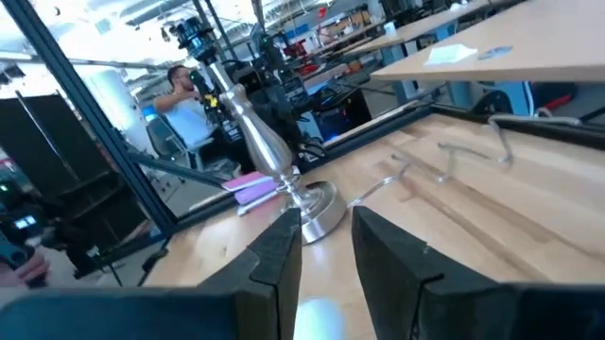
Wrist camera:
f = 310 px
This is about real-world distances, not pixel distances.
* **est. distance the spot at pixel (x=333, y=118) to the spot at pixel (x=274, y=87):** 185.3 centimetres
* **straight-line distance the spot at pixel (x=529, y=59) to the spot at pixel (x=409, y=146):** 27.6 centimetres
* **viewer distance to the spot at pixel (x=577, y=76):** 46.2 centimetres
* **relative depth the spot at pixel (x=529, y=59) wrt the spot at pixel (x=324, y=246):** 14.4 centimetres
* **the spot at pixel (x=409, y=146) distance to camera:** 61.3 centimetres
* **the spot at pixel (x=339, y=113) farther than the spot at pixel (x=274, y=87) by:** 181.7 centimetres
